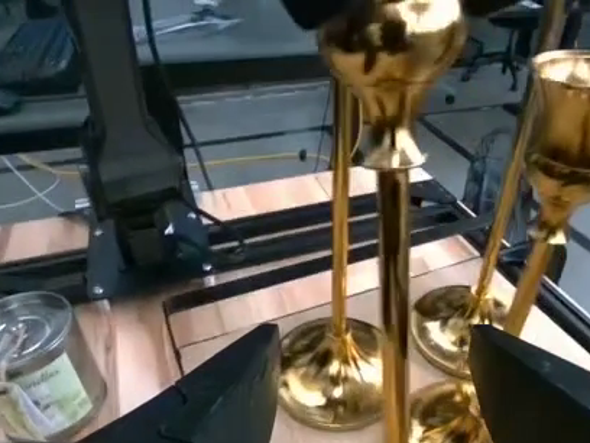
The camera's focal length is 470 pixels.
left or right of the jaws: the tin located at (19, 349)
Answer:
Left
If the end effector travels 5 centimetres straight along where it's pointed, does it stop short of the tall gold candle stick holder located at (331, 348)? Answer yes or no.
Answer:
Yes
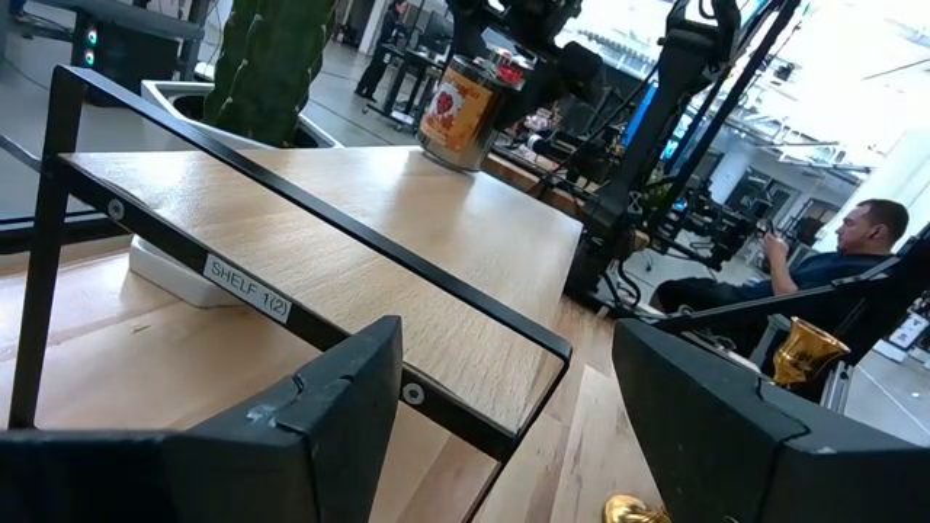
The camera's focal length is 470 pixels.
left or right of the jaws: the white label located at (224, 275)
Answer:
Left
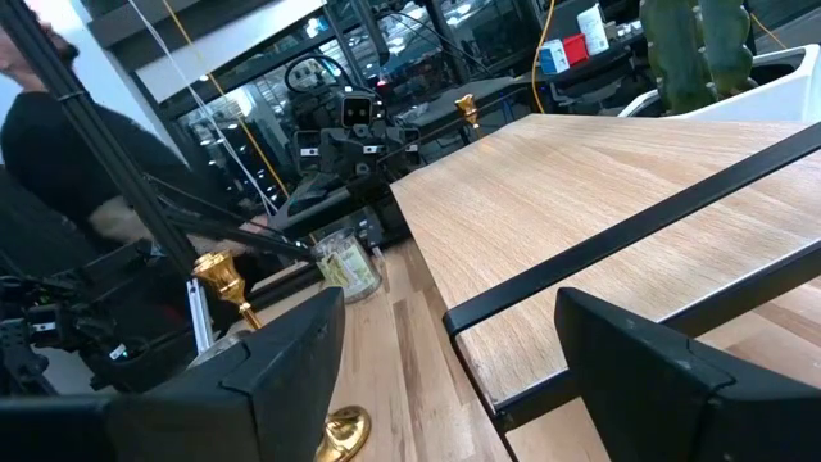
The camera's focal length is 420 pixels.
left or right of the jaws: the gold holder located at (347, 434)
Answer:
Left
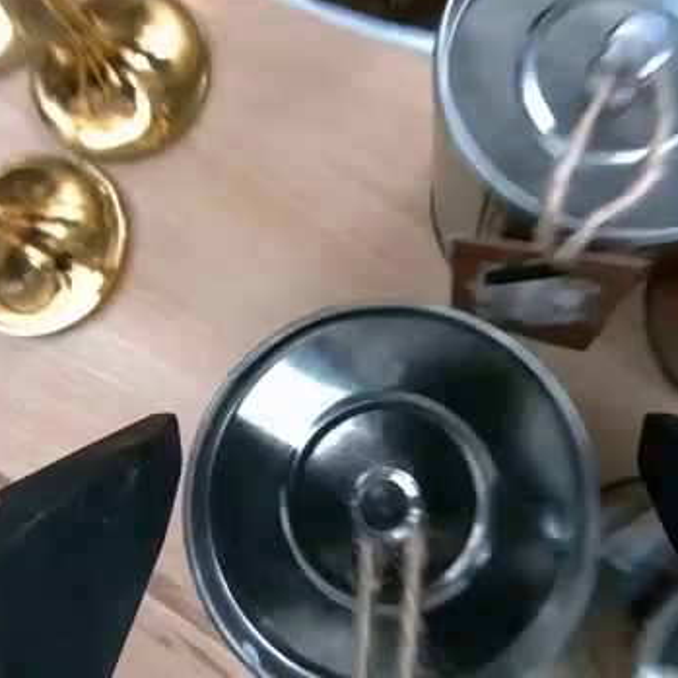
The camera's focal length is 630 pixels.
left or right of the jaws: the silver tin located at (527, 28)
Answer:
Right
